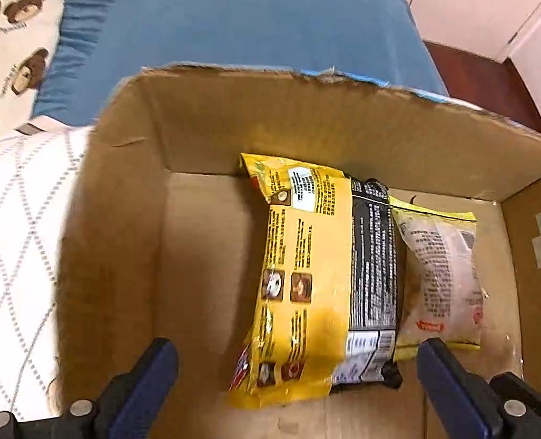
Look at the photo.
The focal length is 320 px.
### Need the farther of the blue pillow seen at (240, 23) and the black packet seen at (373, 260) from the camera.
The blue pillow

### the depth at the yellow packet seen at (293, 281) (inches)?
Around 7.1 inches

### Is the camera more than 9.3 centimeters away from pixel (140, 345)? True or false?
True

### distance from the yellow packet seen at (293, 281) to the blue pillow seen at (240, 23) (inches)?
Around 34.6 inches

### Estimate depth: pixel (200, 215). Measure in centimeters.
Around 23.0 centimeters

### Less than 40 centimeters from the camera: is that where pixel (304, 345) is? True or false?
True

